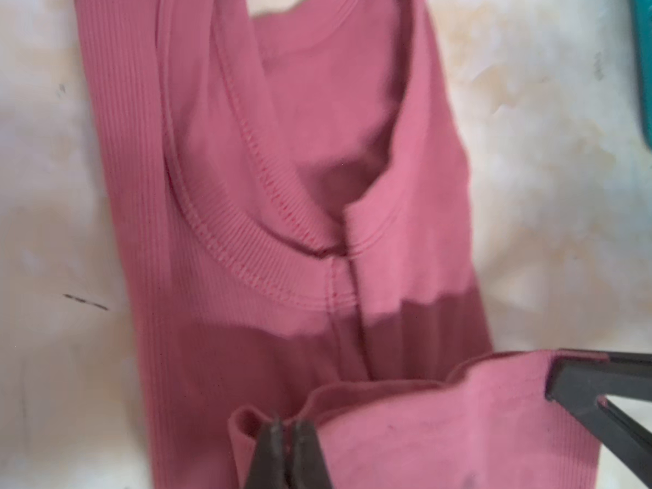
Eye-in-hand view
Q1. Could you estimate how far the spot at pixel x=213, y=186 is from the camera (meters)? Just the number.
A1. 0.130

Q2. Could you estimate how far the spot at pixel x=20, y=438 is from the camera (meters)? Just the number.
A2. 0.099

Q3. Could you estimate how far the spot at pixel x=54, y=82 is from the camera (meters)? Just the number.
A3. 0.114

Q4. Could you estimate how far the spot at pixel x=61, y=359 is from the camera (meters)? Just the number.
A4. 0.107

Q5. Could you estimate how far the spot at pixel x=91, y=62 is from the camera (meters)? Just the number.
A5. 0.112

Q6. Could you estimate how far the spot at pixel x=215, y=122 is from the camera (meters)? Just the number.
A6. 0.135

